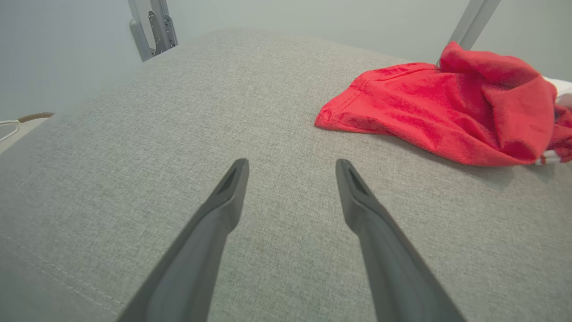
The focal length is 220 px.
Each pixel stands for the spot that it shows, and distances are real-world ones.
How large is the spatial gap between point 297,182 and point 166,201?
0.10m

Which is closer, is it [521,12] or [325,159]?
[325,159]

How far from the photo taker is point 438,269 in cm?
13.7

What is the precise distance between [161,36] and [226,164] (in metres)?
0.84

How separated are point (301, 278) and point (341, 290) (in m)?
0.02

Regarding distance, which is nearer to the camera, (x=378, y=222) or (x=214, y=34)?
(x=378, y=222)

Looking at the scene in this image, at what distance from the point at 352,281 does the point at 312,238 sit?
0.03 metres

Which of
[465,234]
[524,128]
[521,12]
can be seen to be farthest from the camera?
[521,12]

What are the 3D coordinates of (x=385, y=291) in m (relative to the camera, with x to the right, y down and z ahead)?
(0.029, 0.040, 0.063)

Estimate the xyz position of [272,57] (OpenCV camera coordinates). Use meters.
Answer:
(-0.019, -0.136, 0.303)

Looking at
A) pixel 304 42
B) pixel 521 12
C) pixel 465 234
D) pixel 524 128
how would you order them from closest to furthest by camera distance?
pixel 465 234 < pixel 524 128 < pixel 304 42 < pixel 521 12

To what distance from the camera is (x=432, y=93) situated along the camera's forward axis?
228 millimetres

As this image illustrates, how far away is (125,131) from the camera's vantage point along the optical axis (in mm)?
190

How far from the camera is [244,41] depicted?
0.34m

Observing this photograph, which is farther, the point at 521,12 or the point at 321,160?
the point at 521,12

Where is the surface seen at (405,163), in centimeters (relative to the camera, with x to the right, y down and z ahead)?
(10.3, 0.6, 18.8)

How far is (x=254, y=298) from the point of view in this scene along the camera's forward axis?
0.12 metres

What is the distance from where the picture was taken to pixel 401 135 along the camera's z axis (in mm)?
198

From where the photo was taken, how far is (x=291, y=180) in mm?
169

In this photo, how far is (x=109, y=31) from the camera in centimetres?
57.8

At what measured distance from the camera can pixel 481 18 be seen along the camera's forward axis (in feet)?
1.75

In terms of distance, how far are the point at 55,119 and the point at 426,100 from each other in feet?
1.20
